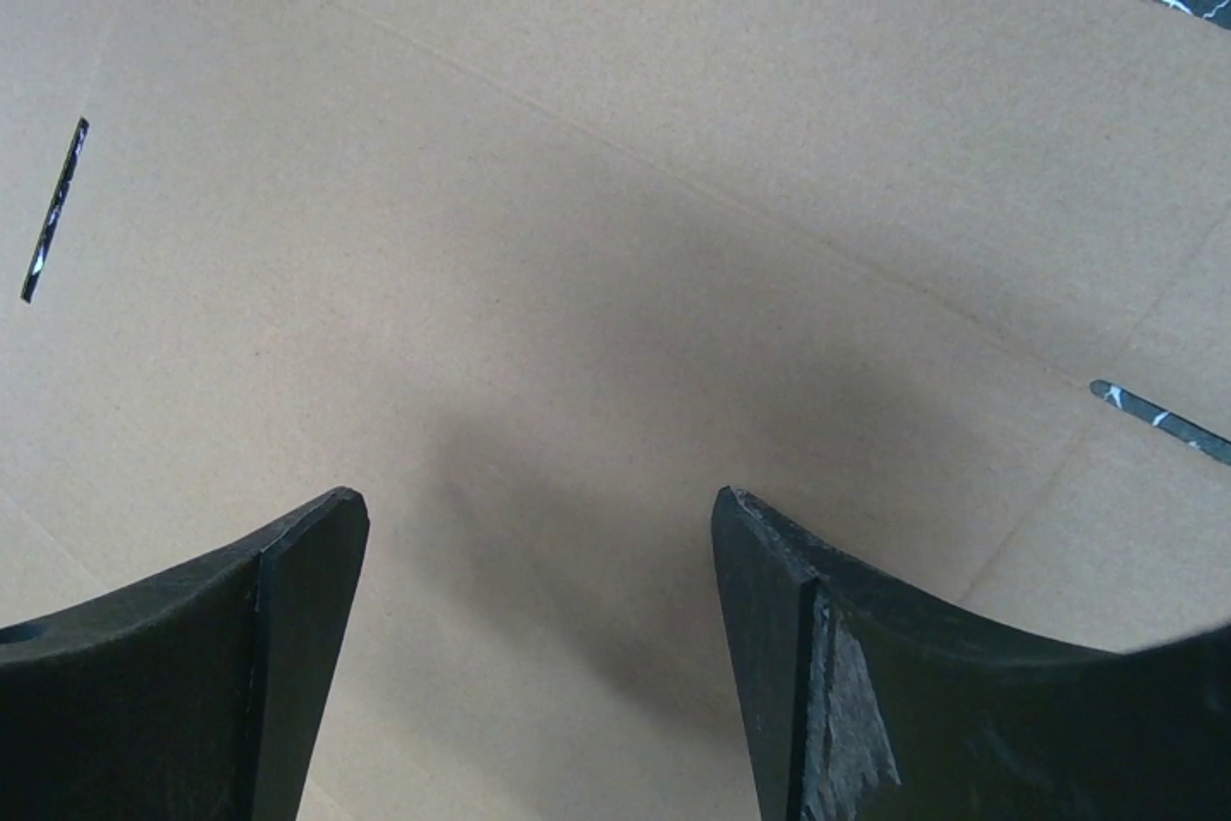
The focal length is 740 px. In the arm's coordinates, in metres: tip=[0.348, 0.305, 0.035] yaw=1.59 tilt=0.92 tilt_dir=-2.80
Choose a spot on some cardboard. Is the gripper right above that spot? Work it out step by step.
Cardboard: pixel (532, 265)
Spot straight below the gripper: (570, 494)
Error right in the image ≈ -0.008 m
Error up in the image ≈ 0.051 m
Image right, in the arm's axes = (cos(yaw), sin(yaw)) = (cos(1.59), sin(1.59)) = (-0.019, 1.000)
Image up, in the arm's axes = (-sin(yaw), cos(yaw)) = (-1.000, -0.019)
Move = error right × image right + error up × image up = -0.008 × (-0.019, 1.000) + 0.051 × (-1.000, -0.019) = (-0.051, -0.009) m
Target = tip + move = (0.348, 0.305) + (-0.051, -0.009) = (0.297, 0.296) m
Distance to move = √((-0.051)² + (-0.009)²) = 0.052 m
Lined up (within 0.02 m)? 0.052 ≥ 0.02, so no
